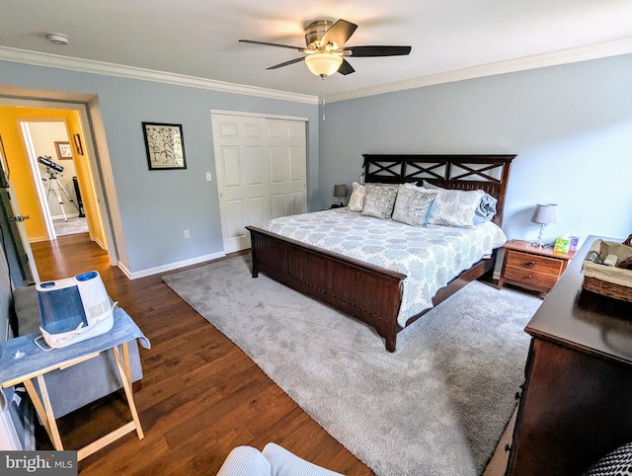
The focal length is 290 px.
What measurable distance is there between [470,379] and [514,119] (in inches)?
109

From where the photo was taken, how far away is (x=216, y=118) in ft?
13.6

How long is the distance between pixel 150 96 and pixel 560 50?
4336 millimetres

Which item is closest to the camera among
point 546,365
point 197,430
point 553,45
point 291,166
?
point 546,365

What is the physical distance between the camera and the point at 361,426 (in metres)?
1.68

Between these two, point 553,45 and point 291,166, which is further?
point 291,166

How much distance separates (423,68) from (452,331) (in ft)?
9.40

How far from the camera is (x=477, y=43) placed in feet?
8.61

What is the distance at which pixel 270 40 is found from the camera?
2.58 m

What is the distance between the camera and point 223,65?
3238 millimetres

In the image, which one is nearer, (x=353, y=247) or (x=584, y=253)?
(x=584, y=253)

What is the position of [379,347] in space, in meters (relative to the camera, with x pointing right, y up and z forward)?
(0.51, -0.87, 2.36)

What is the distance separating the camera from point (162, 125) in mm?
3641

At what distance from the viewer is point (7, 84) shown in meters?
2.72

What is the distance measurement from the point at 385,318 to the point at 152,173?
3.25 metres

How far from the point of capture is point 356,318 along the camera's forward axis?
2.62 meters

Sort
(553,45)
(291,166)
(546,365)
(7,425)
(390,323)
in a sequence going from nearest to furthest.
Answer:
(546,365), (7,425), (390,323), (553,45), (291,166)

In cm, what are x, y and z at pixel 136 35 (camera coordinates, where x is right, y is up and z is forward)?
(-145, 164, 238)

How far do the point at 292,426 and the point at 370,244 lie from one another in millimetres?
1522

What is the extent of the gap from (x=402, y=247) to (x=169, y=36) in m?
2.60

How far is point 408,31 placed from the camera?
7.67 feet

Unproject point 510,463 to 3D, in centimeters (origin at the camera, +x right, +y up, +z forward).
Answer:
(76, -88, 115)

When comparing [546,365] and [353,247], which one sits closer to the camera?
[546,365]
